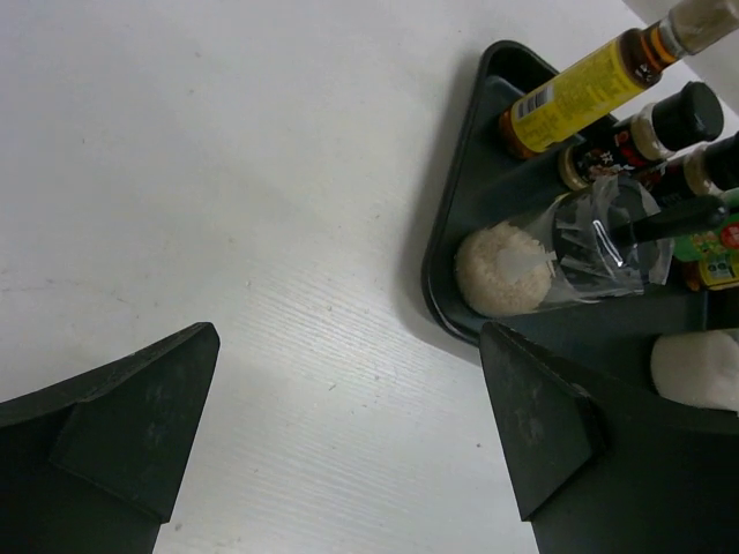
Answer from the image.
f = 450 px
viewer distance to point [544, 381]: 0.097 meters
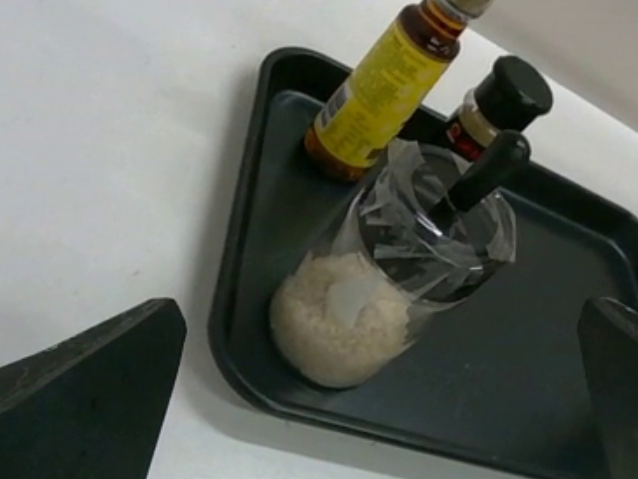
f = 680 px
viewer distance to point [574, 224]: 0.508 meters
